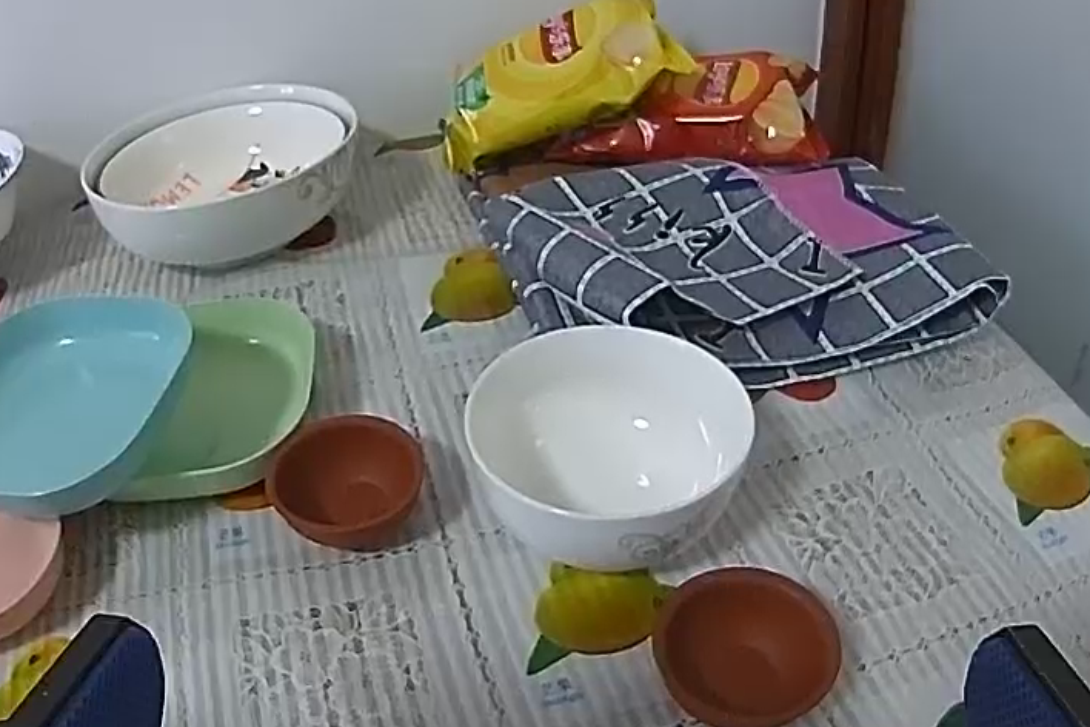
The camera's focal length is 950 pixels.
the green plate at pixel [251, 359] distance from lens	51.2 cm
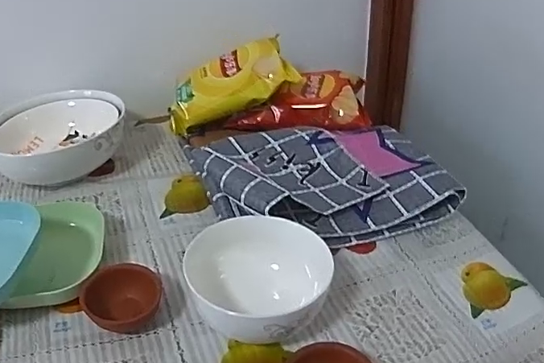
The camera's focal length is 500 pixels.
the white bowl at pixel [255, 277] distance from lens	44.7 cm
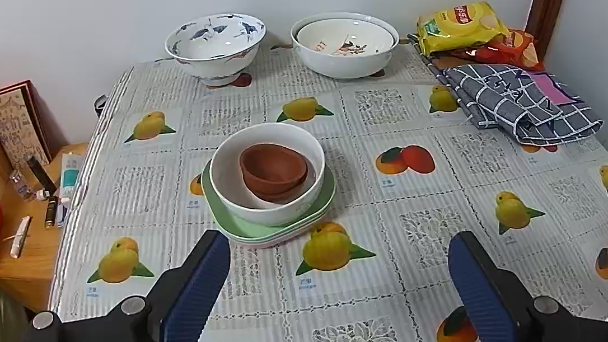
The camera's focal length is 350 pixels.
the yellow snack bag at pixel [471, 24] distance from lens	61.5 cm
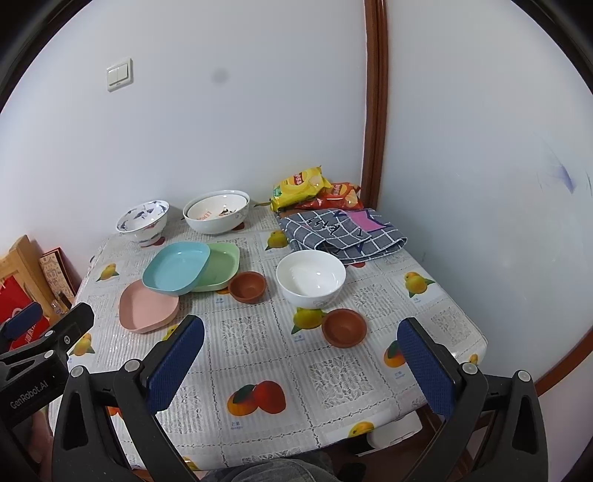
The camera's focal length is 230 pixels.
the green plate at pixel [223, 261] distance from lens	49.7 cm
